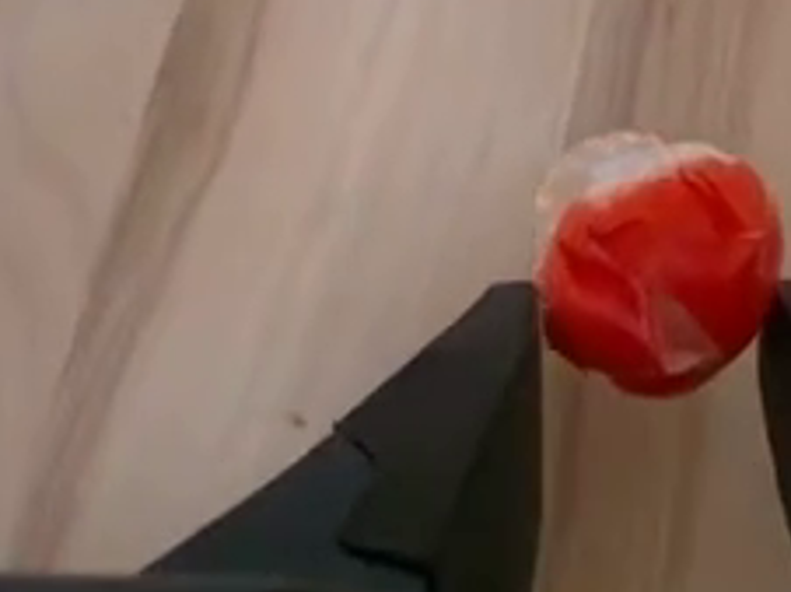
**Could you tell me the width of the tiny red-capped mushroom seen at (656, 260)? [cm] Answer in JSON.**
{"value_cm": 2}

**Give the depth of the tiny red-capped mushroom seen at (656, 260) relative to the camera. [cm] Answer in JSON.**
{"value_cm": 10}

